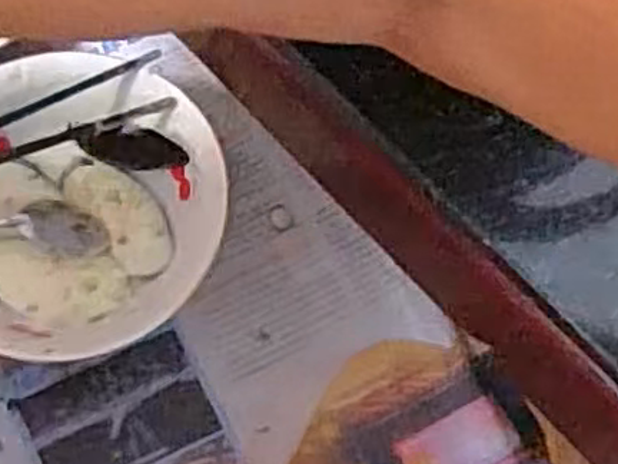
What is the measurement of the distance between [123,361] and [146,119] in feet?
0.486

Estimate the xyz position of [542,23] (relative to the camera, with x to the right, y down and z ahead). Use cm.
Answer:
(4.1, -3.7, 17.2)

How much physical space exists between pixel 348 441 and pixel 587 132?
0.376m

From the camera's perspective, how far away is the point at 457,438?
54.3cm

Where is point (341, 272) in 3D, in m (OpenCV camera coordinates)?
(0.020, 0.026, 0.587)

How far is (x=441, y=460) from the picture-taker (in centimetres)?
54.0

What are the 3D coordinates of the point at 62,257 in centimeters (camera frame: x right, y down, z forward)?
(-15.0, 1.5, 55.1)

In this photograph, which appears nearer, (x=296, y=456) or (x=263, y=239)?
(x=296, y=456)

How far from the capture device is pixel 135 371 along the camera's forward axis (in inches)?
21.87

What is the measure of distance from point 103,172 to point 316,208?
5.49 inches

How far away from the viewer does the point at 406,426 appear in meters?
0.547

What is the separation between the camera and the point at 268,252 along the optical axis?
59.2 centimetres

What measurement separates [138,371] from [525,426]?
231 millimetres

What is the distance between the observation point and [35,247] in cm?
54.9

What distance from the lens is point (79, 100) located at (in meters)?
0.567

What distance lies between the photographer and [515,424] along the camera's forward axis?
545 millimetres

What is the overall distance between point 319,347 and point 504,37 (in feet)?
1.322

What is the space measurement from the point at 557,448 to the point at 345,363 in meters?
0.132

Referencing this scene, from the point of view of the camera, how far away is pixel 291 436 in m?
0.547
